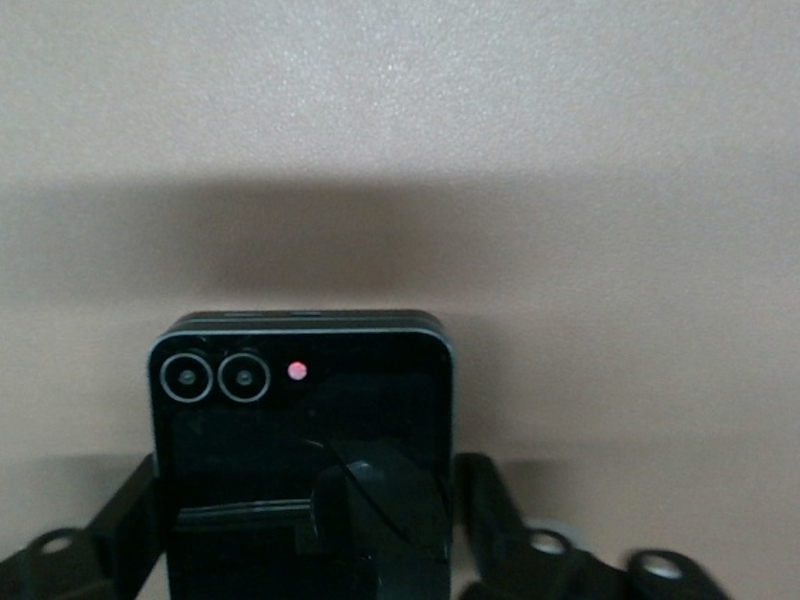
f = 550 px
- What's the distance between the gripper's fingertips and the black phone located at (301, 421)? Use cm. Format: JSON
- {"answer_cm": 4.7}
